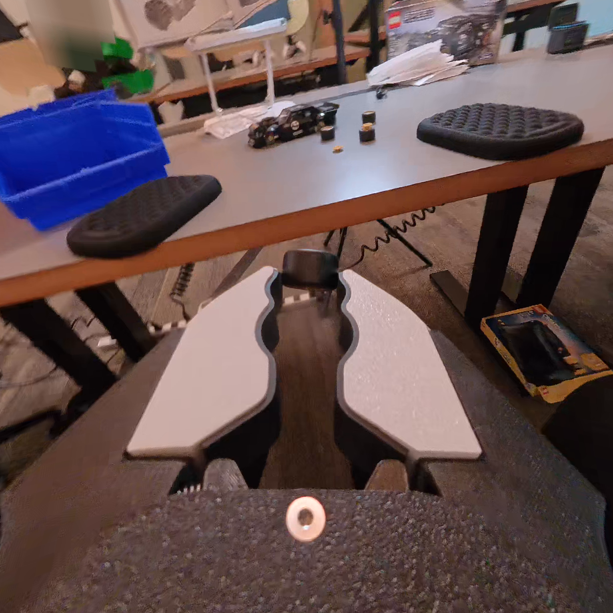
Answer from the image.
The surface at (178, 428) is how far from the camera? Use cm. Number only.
6.7
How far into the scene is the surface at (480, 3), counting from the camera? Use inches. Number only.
27.1
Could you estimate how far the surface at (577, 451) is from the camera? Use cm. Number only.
21.1
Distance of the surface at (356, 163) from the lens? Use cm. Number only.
41.0
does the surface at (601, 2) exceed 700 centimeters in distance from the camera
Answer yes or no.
No
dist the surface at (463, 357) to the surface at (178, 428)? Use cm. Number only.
7.1
